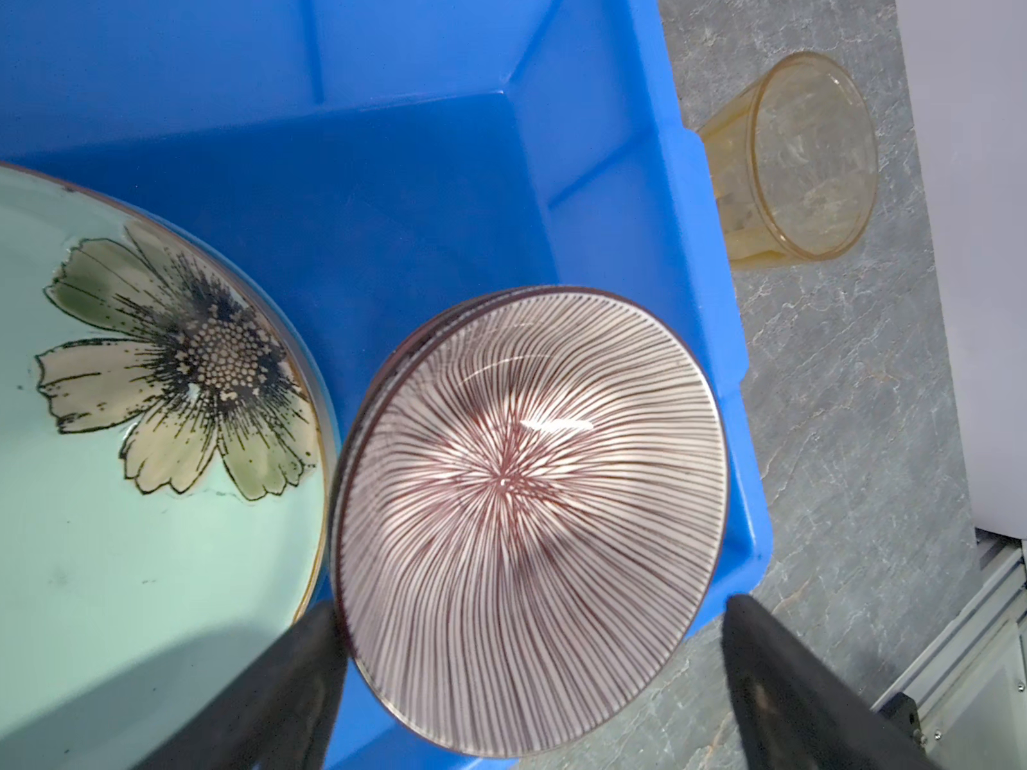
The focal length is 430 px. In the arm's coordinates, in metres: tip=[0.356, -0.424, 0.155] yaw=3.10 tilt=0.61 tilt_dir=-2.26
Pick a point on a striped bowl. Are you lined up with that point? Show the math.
Striped bowl: pixel (526, 520)
Spot straight below the gripper: (462, 547)
Gap right in the image: about 0.024 m
Gap up in the image: about 0.004 m
Image right, in the arm's axes = (cos(yaw), sin(yaw)) = (cos(3.10), sin(3.10)) = (-0.999, 0.042)
Image up, in the arm's axes = (-sin(yaw), cos(yaw)) = (-0.042, -0.999)
Move = gap right * image right + gap up * image up = 0.024 * (-0.999, 0.042) + 0.004 * (-0.042, -0.999) = (-0.024, -0.003) m
Target = tip + move = (0.356, -0.424) + (-0.024, -0.003) = (0.332, -0.427) m
Length of the move = sqrt((-0.024)^2 + (-0.003)^2) = 0.024 m
Lined up (within 0.02 m)? 0.024 >= 0.02, so no
